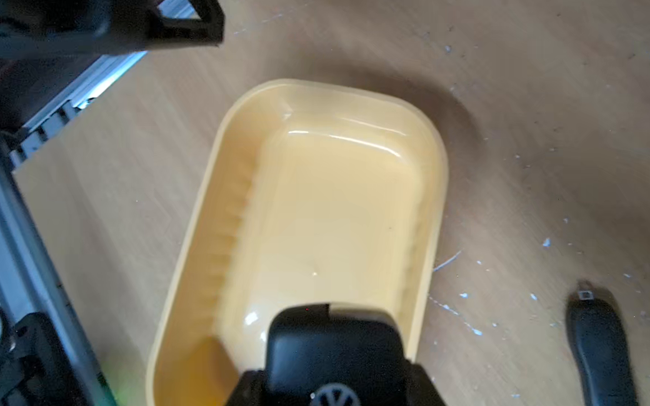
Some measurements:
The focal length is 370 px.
Q: How far away from the viewer does the spot at (515, 275) sit? Tell me briefly.
A: About 0.282 meters.
Q: Which lies at a shorter distance from the camera: the spot at (433, 131) or the spot at (396, 90)? Answer in a sentence.
A: The closer one is the spot at (433, 131).
Q: Can you measure the spot at (515, 275) to the spot at (516, 220)? Answer in a sentence.
A: It's about 0.039 meters.
Q: Based on this photo, what's the distance between the spot at (396, 90) and the spot at (643, 60)? Answer in a sentence.
A: I'd say 0.189 meters.
Q: From this vantage point, how far off is the spot at (446, 105)? Tell me briefly.
A: About 0.309 meters.
Q: How much distance separates the camera from the spot at (381, 99)? Tell me briefly.
A: 0.262 meters from the camera.
